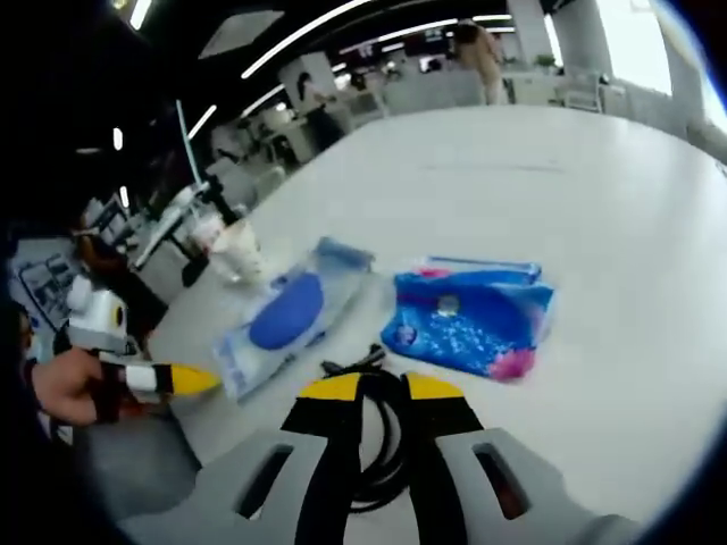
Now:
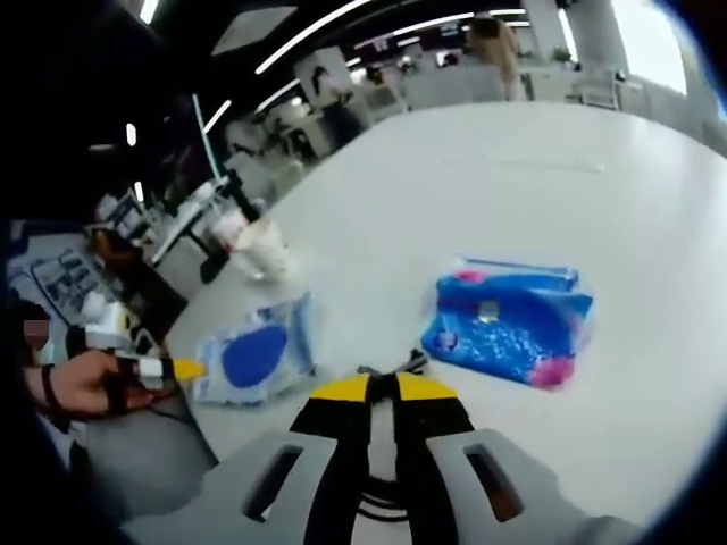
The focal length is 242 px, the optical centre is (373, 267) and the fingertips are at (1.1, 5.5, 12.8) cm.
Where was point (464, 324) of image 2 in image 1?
[423, 318]
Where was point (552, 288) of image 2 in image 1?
[515, 283]
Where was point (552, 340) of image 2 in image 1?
[513, 333]
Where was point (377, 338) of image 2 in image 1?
[341, 335]
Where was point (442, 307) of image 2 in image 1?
[401, 302]
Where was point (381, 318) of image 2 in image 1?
[345, 315]
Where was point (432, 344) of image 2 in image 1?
[391, 338]
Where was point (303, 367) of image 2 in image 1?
[271, 365]
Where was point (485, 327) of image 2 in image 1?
[444, 321]
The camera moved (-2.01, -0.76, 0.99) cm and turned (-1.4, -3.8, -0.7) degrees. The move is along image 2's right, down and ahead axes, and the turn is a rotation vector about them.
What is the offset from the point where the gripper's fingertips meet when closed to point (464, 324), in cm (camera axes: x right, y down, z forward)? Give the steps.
Match in image 1: (423, 318)
Lens distortion: too large to triangulate
Depth ≈ 18.5 cm
Right of the camera ≈ 7.4 cm
Down from the camera ≈ 4.6 cm
From the fingertips = (right, down, depth) − fingertips = (7.4, 4.6, 18.5) − (1.1, 5.5, 12.8) = (6.3, -0.9, 5.7) cm
Is that point where the fingertips would close? no
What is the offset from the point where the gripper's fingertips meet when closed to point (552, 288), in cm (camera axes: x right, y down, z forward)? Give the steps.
Match in image 1: (515, 283)
Lens distortion: too large to triangulate
Depth ≈ 16.3 cm
Right of the camera ≈ 15.2 cm
Down from the camera ≈ 1.8 cm
From the fingertips = (right, down, depth) − fingertips = (15.2, 1.8, 16.3) − (1.1, 5.5, 12.8) = (14.1, -3.7, 3.5) cm
Is that point where the fingertips would close? no
